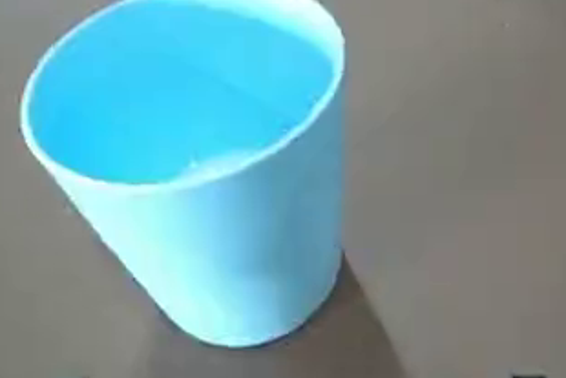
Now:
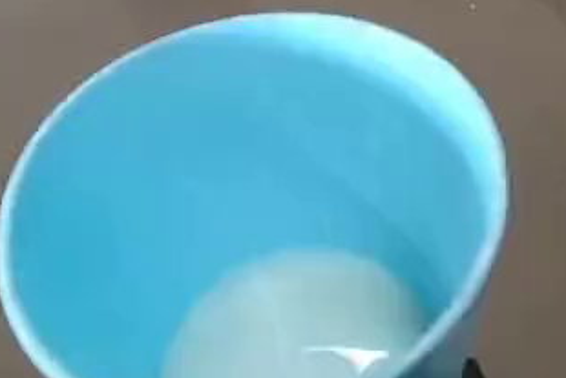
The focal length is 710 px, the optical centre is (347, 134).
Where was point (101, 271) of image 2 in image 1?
[90, 151]
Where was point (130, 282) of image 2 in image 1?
[111, 163]
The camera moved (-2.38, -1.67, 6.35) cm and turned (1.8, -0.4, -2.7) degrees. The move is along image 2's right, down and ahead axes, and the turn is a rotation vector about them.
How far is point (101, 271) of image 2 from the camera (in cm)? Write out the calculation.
In image 1: (90, 151)
Lens distortion: small
With the camera's turn undone = (90, 151) rotated by (-1.8, 0.4, 2.7) degrees = (94, 161)
Disparity in y = 161 - 271 = -110 px
Pixels from centre = 161 - 134 = 27 px
Depth = (focal length * move down - pixels from centre * move ahead) / disparity = (710 * (-1.67) - 27 * 6.35) / (-110) = (-1185.7 - 171.45) / (-110) = -1357.15 / (-110) = 12.3 cm
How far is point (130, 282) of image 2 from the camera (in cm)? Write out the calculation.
In image 1: (111, 163)
Lens distortion: small
With the camera's turn undone = (111, 163) rotated by (-1.8, 0.4, 2.7) degrees = (115, 174)
Disparity in y = 174 - 282 = -108 px
Pixels from centre = 174 - 134 = 40 px
Depth = (focal length * move down - pixels from centre * move ahead) / disparity = (710 * (-1.67) - 40 * 6.35) / (-108) = (-1185.7 - 254) / (-108) = -1439.7 / (-108) = 13.3 cm
